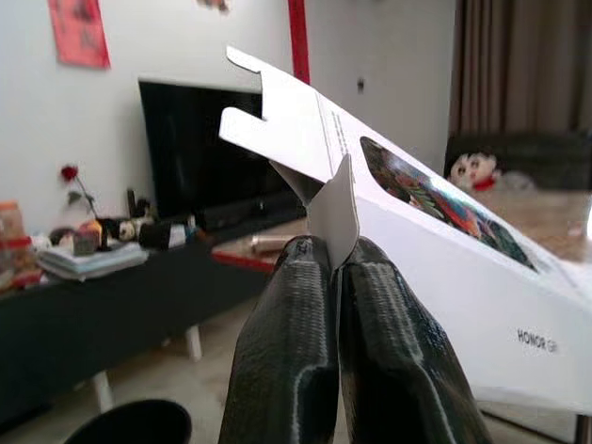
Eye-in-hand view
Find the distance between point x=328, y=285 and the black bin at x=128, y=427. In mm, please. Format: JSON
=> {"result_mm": 1044}
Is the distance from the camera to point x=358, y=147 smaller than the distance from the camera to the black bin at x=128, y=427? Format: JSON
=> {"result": true}
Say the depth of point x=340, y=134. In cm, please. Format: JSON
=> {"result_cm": 15.2}
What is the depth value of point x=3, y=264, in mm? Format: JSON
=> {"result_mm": 1074}
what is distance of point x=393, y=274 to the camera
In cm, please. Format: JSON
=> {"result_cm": 7.1}
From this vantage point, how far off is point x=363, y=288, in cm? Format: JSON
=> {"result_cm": 6.8}
